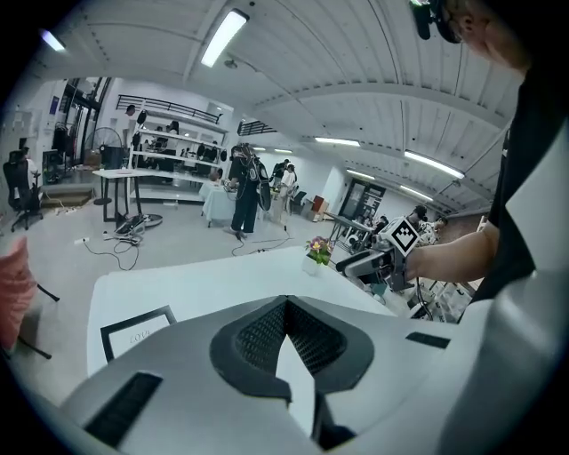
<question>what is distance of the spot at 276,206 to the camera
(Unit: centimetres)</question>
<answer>The spot at 276,206 sits about 365.8 centimetres away.</answer>
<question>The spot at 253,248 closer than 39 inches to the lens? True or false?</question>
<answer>false</answer>
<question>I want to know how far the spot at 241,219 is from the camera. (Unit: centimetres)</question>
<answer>Roughly 208.8 centimetres.</answer>
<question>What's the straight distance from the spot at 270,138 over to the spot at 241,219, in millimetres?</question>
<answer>It's about 4933 millimetres.</answer>
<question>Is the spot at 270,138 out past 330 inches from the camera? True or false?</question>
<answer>false</answer>
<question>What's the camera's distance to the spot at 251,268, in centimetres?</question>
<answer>It's about 44.3 centimetres away.</answer>
